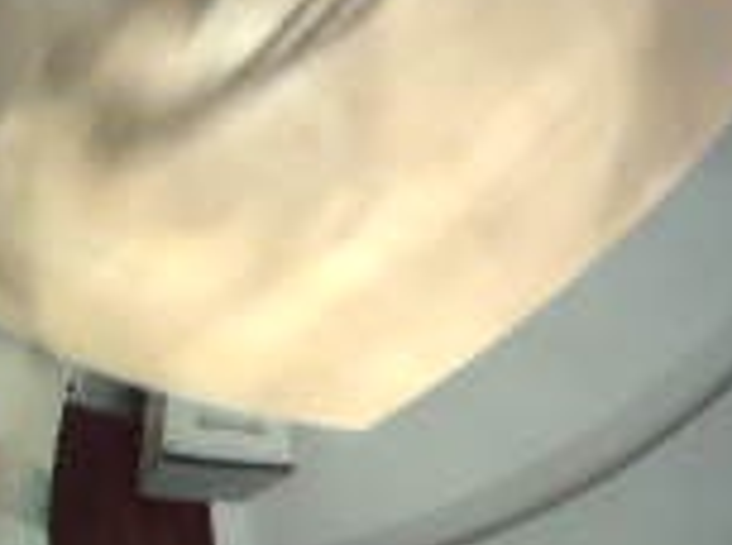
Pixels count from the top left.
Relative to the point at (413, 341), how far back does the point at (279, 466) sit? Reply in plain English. Looks like 78 centimetres.
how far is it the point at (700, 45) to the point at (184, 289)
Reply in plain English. ~37 centimetres
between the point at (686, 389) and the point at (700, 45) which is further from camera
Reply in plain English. The point at (686, 389) lies farther out.
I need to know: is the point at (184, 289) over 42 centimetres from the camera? no
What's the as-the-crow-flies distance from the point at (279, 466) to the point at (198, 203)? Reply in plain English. I get 113 centimetres.
